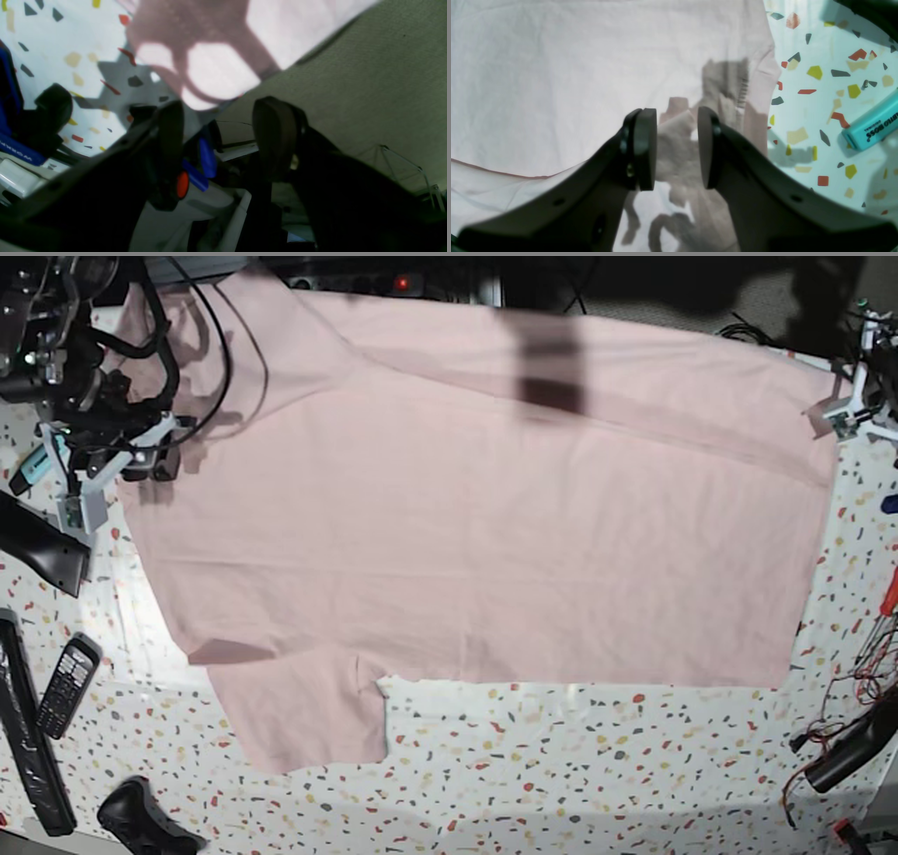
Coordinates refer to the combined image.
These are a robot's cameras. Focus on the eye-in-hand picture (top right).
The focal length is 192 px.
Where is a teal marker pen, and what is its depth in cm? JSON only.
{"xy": [872, 123], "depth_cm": 17.9}
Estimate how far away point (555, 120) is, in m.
0.205
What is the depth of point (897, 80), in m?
0.191
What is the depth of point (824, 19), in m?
0.196
